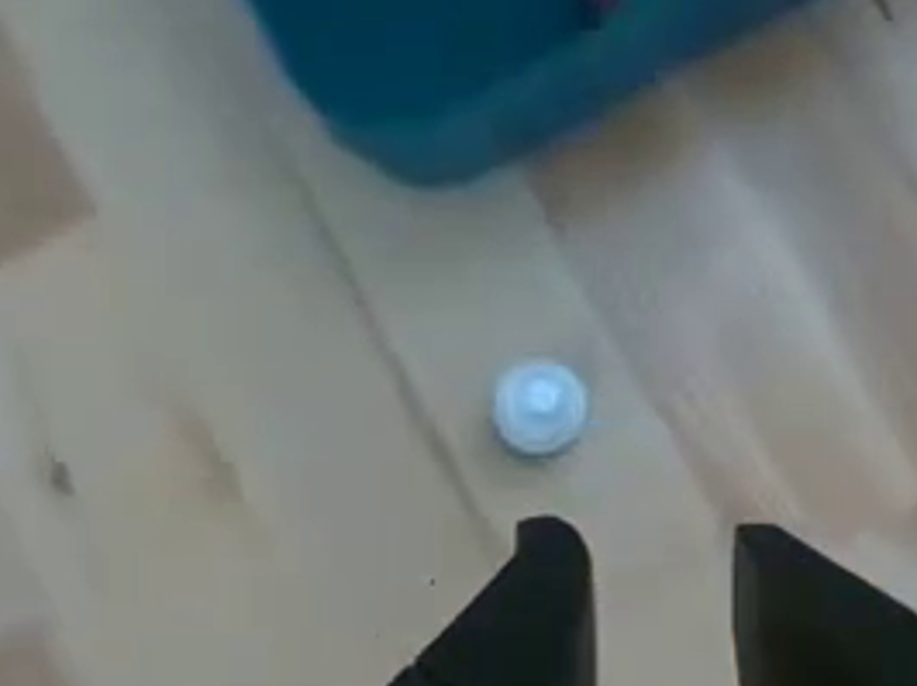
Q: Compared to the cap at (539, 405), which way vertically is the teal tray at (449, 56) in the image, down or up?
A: up
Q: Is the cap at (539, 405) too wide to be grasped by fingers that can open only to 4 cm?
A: no
